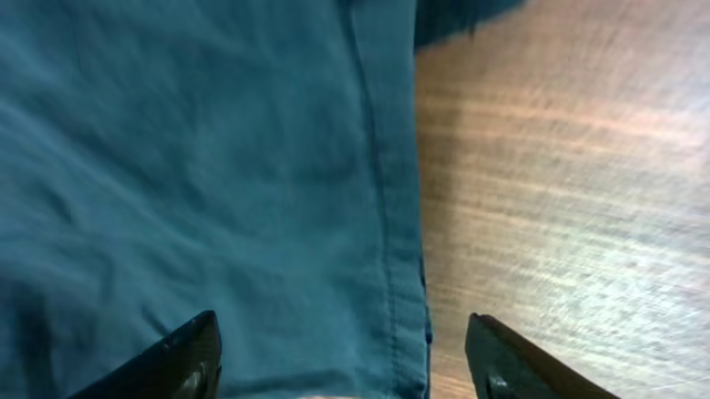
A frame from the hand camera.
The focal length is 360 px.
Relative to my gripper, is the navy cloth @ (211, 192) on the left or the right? left
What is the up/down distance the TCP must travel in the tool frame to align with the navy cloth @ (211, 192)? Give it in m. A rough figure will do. up by 0.02
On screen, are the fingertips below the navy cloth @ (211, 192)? Yes.
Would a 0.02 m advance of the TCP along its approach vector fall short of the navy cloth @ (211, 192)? Yes.
